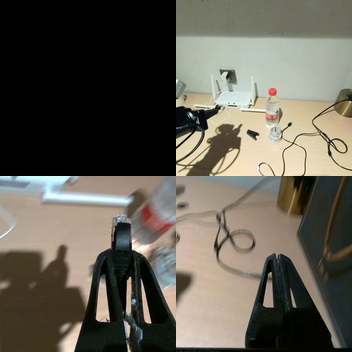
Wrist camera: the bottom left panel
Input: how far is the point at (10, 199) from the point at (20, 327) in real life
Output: Approx. 22.2 cm.
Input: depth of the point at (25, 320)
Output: Approx. 32.1 cm.
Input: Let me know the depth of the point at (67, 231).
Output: Approx. 39.7 cm.
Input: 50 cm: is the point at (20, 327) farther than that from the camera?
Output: No.
